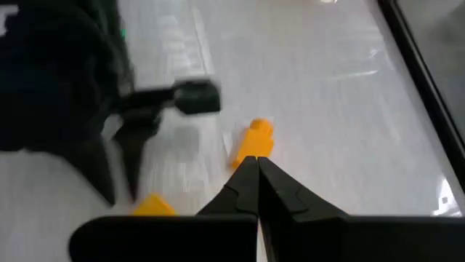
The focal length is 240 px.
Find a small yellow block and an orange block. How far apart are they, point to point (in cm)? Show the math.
Small yellow block: pixel (154, 207), depth: about 21.1 cm
Orange block: pixel (257, 144), depth: about 24.0 cm
Difference in the image plane: about 11.0 cm
Depth difference = 24.0 - 21.1 = 2.9 cm
Straight-line distance = sqrt(difference in the image plane^2 + depth difference^2) = sqrt(11.0^2 + 2.9^2) = 11.4 cm
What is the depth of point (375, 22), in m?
0.390
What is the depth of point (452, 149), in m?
0.332
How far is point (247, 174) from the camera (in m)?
0.085
